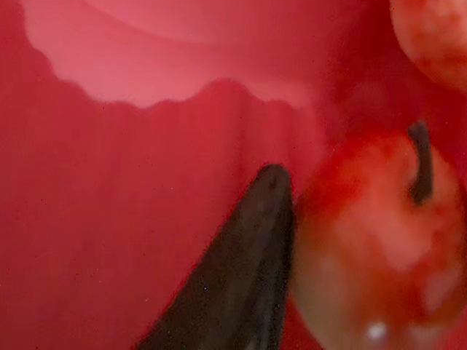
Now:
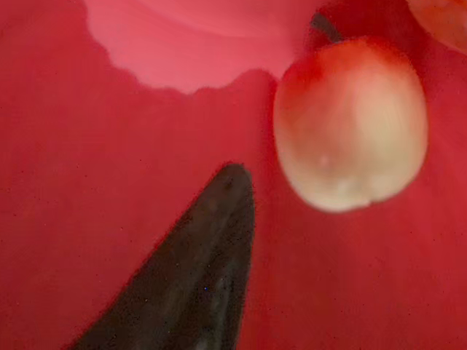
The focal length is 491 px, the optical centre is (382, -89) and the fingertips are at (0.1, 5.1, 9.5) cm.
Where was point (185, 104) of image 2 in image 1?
[142, 119]
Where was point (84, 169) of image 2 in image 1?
[27, 190]
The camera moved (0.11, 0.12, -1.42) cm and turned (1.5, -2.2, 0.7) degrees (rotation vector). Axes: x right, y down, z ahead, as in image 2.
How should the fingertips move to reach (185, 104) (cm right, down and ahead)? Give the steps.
Same point in image 1: (142, 119)
Lens distortion: small
Without the rotation = (142, 119) rotated by (-1.5, 2.2, -0.7) degrees = (165, 133)
Parallax in y = 133 - 104 = 29 px
Pixels from centre = 133 - (-89) = 222 px
Depth = (focal length · move down - pixels from centre · move ahead) / parallax = (491 · 0.12 - 222 · (-1.42)) / 29 = (58.92 - (-315.24)) / 29 = 374.16 / 29 = 12.9 cm
Right of the camera ≈ -5.2 cm
Down from the camera ≈ 4.7 cm
From the fingertips = (right, down, depth) - fingertips = (-5.2, 4.7, 12.9) - (0.1, 5.1, 9.5) = (-5.3, -0.4, 3.4) cm
Between the fingers? no
